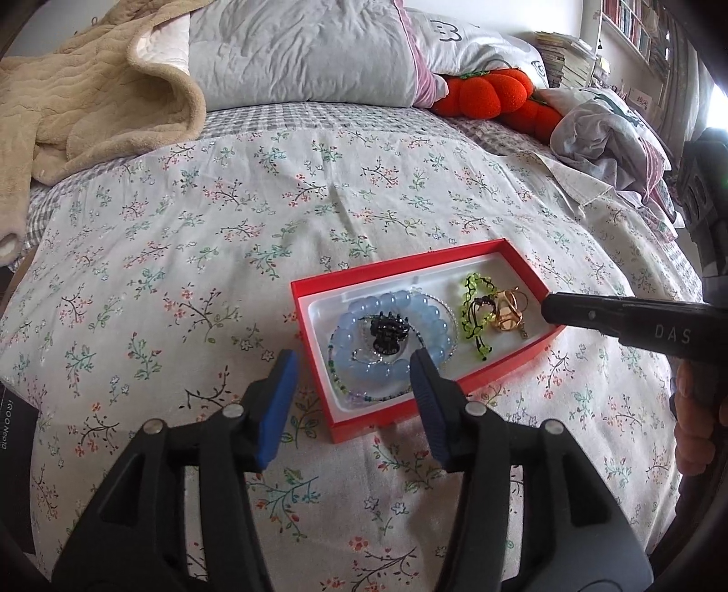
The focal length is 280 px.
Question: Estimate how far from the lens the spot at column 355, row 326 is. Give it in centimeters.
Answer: 16.6 cm.

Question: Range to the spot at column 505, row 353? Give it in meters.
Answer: 0.162 m.

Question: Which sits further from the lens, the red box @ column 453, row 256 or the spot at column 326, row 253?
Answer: The spot at column 326, row 253.

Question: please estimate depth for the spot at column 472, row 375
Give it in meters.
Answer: 0.133 m.

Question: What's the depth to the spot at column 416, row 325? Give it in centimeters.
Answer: 17.5 cm.

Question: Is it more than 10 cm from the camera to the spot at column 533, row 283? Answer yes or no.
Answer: Yes.

